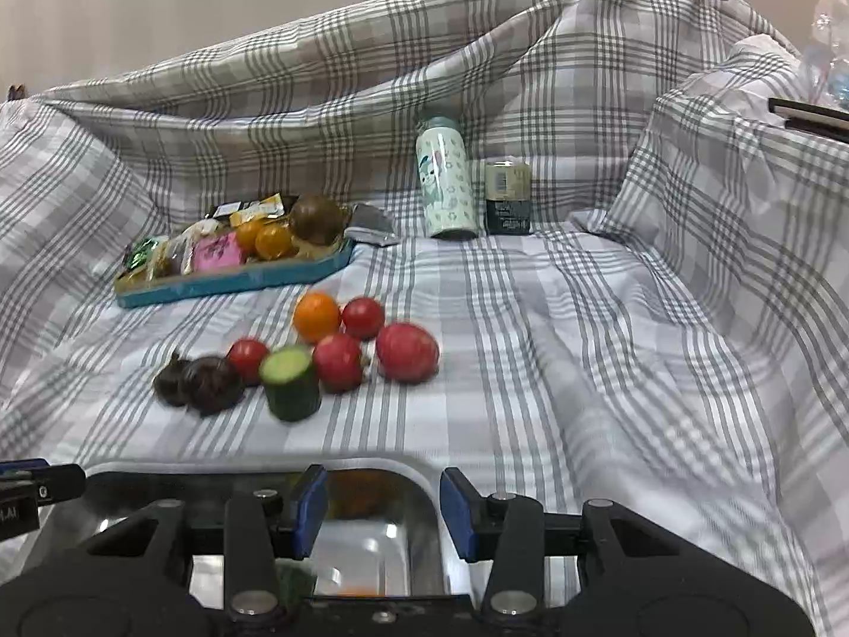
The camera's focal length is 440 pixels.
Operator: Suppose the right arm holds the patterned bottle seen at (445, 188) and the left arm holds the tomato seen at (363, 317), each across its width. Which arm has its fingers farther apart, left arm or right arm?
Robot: Right arm
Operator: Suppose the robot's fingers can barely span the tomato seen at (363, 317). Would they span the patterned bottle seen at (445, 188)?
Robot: No
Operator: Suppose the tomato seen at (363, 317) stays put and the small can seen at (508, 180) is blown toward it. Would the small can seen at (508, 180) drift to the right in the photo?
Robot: No
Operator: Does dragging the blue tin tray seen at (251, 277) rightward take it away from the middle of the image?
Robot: No
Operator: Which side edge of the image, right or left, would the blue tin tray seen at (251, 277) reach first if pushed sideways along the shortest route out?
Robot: Left
